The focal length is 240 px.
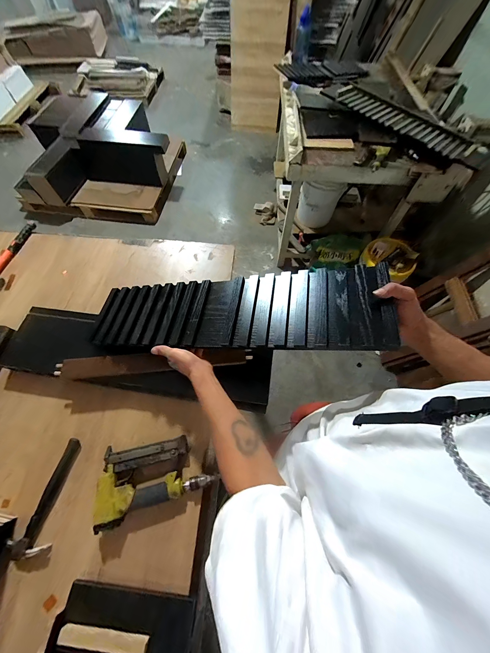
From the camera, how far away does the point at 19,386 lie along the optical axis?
2.093 feet

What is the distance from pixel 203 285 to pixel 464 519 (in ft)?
1.824

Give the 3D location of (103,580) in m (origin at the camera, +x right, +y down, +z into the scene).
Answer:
(-0.271, 0.486, 0.468)

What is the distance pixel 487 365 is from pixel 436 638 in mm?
413

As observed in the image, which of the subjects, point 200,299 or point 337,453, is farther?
point 200,299

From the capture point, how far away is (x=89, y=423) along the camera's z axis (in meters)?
0.603

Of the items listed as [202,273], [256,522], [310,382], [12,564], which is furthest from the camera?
[310,382]

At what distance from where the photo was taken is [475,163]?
126.1 cm

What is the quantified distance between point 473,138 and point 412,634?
2110 millimetres

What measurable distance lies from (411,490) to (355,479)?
41 millimetres

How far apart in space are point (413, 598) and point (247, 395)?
1.835 feet

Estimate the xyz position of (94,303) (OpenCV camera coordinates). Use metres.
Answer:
(-0.436, -0.067, 0.708)

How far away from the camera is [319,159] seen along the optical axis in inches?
51.09

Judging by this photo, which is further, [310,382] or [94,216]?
[94,216]

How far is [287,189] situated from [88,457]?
2.386 m

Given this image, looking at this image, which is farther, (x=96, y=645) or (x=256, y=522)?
(x=96, y=645)

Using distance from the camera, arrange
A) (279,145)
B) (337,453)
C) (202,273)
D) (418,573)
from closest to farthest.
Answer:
(418,573), (337,453), (202,273), (279,145)

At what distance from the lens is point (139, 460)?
1.780 feet

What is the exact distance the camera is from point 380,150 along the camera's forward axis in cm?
128.9

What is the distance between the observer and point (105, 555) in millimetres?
487

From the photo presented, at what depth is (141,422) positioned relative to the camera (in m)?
0.601

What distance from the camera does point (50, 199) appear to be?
82.33 inches

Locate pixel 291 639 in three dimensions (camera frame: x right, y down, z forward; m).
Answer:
(0.031, 0.207, 0.161)
